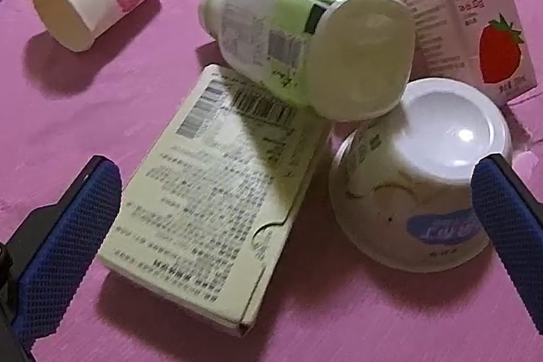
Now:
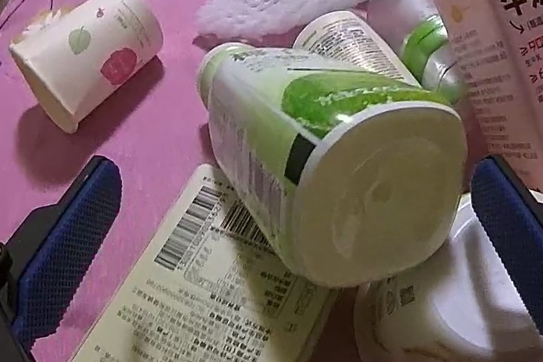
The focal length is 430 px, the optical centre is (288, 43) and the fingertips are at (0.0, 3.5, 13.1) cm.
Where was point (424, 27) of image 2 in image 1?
out of view
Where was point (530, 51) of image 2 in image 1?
out of view
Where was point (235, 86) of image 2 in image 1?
out of view
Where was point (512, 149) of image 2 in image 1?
[446, 62]
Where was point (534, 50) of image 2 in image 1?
out of view
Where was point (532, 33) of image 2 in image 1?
out of view
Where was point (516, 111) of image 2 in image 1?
[449, 32]
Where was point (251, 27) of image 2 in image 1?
out of view
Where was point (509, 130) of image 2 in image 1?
[444, 48]
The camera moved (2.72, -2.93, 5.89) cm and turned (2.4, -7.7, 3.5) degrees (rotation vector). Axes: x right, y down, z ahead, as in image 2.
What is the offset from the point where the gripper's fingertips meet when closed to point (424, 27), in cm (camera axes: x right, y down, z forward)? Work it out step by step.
In image 1: out of view, so can't triangulate
Depth: about 20.4 cm
Right of the camera: about 6.7 cm
Down from the camera: about -0.8 cm
From the fingertips = (right, down, depth) - fingertips = (6.7, -0.8, 20.4) - (0.0, 3.5, 13.1) = (6.7, -4.3, 7.3) cm
Is that point where the fingertips would close? no
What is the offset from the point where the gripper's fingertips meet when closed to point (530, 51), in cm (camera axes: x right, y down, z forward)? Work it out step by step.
In image 1: out of view, so can't triangulate
Depth: about 14.1 cm
Right of the camera: about 9.0 cm
Down from the camera: about 0.3 cm
From the fingertips = (right, down, depth) - fingertips = (9.0, 0.3, 14.1) - (0.0, 3.5, 13.1) = (9.0, -3.2, 1.0) cm
Is that point where the fingertips would close? no
